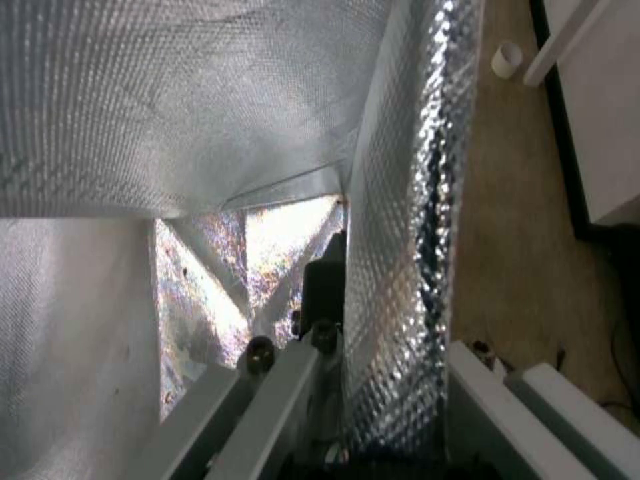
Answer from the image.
point <585, 83> depth from viewpoint	98.4 cm
point <552, 176> depth from viewpoint	102.8 cm
point <527, 174> depth from viewpoint	102.3 cm
point <497, 159> depth from viewpoint	102.8 cm
point <495, 28> depth from viewpoint	119.9 cm
point <501, 125> depth from viewpoint	106.9 cm
distance camera to point <609, 85>	90.7 cm
